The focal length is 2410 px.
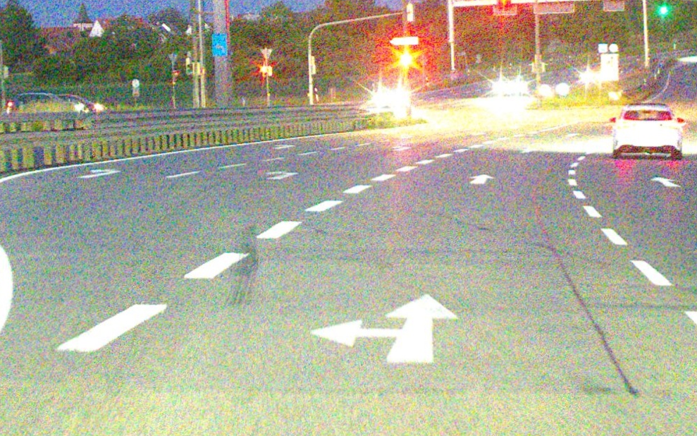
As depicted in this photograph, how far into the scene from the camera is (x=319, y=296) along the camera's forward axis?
18616 millimetres

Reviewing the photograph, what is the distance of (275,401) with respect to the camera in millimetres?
12178

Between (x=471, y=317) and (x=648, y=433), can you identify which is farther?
(x=471, y=317)

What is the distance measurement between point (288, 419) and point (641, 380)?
2.60 meters

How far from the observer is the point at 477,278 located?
20234mm

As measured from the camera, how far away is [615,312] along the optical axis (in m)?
17.3

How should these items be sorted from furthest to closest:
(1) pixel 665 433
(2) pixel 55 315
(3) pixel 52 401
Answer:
(2) pixel 55 315 → (3) pixel 52 401 → (1) pixel 665 433

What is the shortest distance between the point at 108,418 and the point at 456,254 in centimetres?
1233

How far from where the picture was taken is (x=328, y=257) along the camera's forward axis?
22995mm

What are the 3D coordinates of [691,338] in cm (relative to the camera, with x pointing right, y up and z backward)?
(218, -76, -1545)

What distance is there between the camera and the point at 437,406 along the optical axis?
470 inches

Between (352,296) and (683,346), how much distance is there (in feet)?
13.7

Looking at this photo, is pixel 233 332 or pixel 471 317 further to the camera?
pixel 471 317

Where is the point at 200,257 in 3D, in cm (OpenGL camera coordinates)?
(-140, -37, -2286)

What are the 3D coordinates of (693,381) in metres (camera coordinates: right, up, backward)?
(1.87, -0.88, -13.12)

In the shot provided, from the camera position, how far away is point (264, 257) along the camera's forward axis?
23.0 metres

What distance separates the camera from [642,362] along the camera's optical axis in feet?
45.6

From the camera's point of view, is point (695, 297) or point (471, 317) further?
point (695, 297)

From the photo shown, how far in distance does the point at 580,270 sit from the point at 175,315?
18.4 feet

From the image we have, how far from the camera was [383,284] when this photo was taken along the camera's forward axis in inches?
779

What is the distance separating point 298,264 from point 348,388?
363 inches

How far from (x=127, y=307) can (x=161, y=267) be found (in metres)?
4.12

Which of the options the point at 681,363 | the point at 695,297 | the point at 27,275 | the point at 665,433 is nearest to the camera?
the point at 665,433
